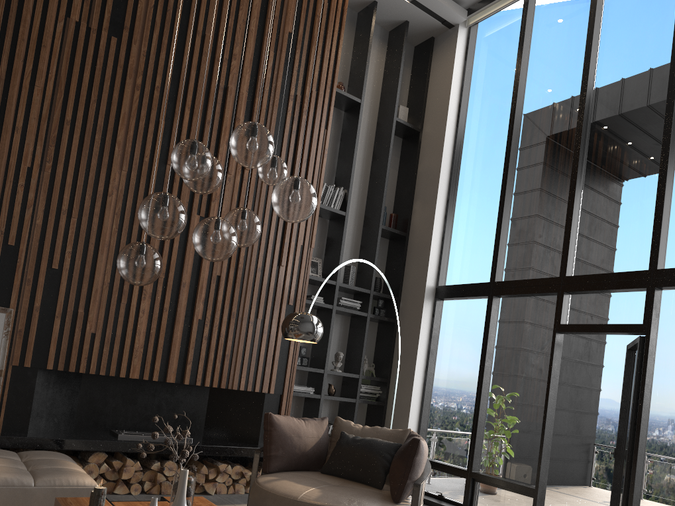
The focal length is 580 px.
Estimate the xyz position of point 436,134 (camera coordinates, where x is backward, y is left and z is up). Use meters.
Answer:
(-7.47, -1.22, 1.44)

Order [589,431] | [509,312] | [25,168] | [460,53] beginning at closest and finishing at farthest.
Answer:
[25,168] → [509,312] → [460,53] → [589,431]

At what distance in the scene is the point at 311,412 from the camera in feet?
21.3

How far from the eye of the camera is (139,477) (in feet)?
16.0

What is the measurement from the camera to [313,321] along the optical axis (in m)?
4.24

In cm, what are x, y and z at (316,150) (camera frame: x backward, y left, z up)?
(-655, 22, 109)

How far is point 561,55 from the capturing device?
652 centimetres

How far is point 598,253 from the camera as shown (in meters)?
5.51

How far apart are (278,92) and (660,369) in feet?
14.7

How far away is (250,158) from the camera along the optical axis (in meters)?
2.91

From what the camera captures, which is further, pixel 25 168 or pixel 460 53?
pixel 460 53

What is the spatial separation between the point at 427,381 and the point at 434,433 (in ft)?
2.04

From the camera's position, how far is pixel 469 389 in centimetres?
631

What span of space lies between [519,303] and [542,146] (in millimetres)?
1678

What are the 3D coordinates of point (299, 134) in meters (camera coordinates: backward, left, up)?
(-6.42, 0.41, 1.23)

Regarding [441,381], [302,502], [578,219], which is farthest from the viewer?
[441,381]

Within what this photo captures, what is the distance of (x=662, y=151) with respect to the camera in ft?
17.0

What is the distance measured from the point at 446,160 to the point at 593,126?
5.94 feet

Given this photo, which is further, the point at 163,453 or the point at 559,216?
the point at 559,216

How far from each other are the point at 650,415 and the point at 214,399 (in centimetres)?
412

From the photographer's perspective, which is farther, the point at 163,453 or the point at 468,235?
the point at 468,235

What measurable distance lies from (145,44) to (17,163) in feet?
5.21

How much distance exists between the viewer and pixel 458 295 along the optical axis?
669 cm
